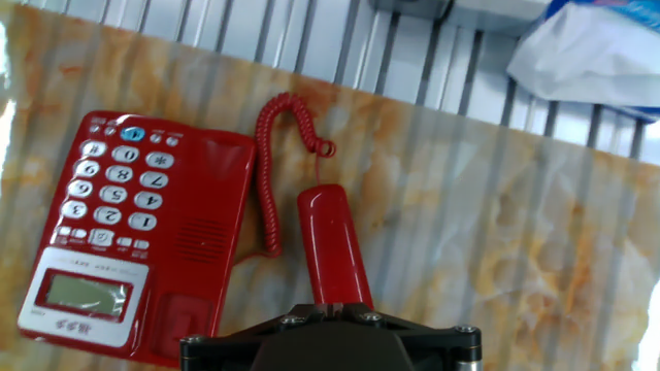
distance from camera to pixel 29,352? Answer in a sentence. The distance between the lens and pixel 29,352 is 43.5 centimetres.
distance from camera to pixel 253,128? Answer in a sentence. The distance between the lens and pixel 253,128 is 43.8 centimetres.
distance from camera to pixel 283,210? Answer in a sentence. The distance between the lens and pixel 283,210 is 43.2 centimetres.
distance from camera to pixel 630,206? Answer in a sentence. The distance between the lens and pixel 630,206 is 41.9 centimetres.
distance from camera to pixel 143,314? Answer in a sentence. The distance between the lens and pixel 143,314 is 37.6 centimetres.
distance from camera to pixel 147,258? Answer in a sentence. The distance between the lens and pixel 147,258 is 38.5 centimetres.
